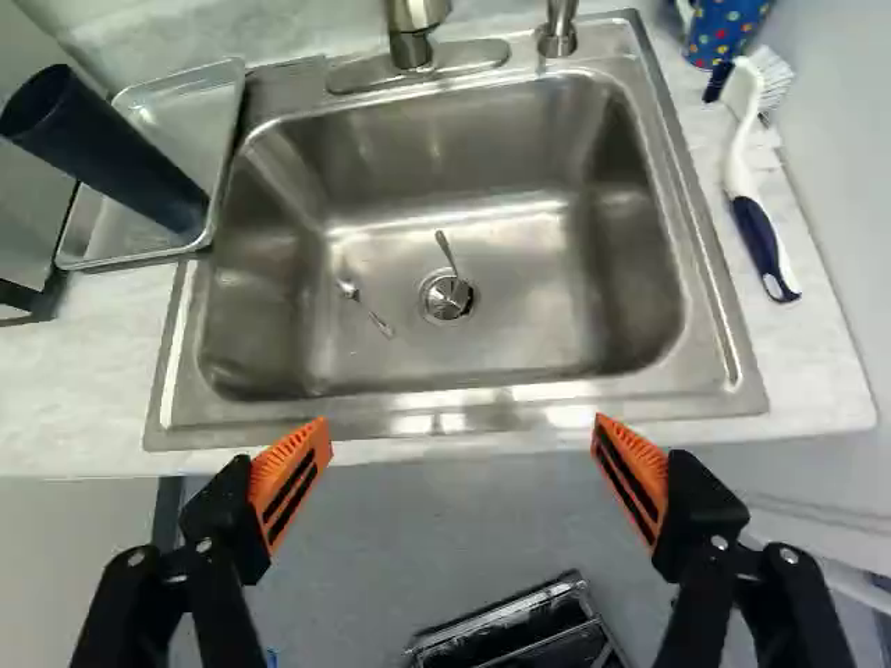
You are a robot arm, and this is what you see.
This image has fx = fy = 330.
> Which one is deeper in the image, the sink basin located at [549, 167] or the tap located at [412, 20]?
The sink basin, it's more distant.
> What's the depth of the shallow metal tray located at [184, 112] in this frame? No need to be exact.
Approximately 50 centimetres.
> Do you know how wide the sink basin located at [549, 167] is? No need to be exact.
Something like 57 centimetres.
